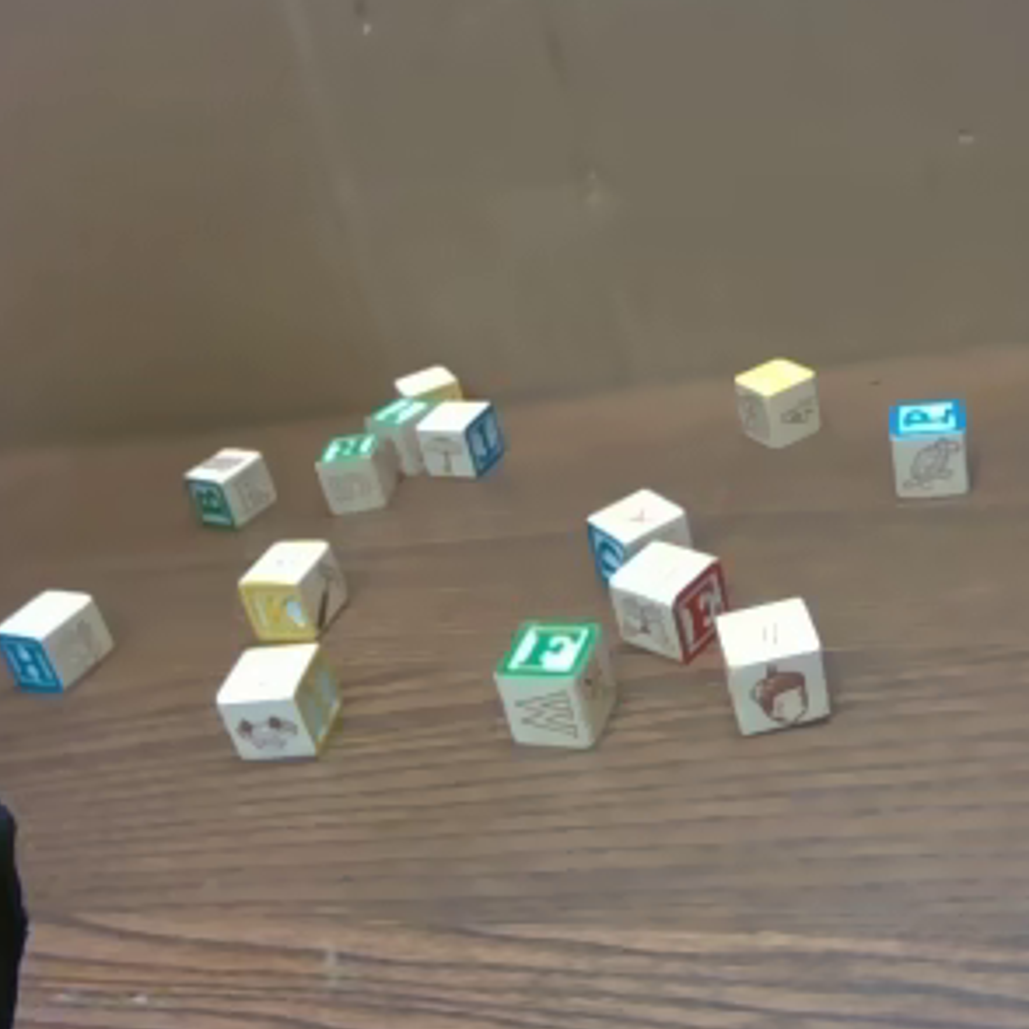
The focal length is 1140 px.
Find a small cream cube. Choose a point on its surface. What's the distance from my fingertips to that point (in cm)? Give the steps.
Where the fingertips would meet: at (610, 853), depth ≈ 9.5 cm
Small cream cube: at (278, 698), depth ≈ 39.9 cm
Forward = object depth - fingertip depth = 39.9 - 9.5 = 30.4 cm
Right of the fingertips ≈ -11.7 cm
Down from the fingertips ≈ 5.7 cm
Total distance = √(forward² + right² + down²) = √(30.4² + (-11.7)² + 5.7²) = 33.1 cm
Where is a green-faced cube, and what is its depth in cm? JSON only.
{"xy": [355, 460], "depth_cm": 57.0}
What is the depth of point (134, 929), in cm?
35.2
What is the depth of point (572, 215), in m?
0.622
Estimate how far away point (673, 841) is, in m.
0.341
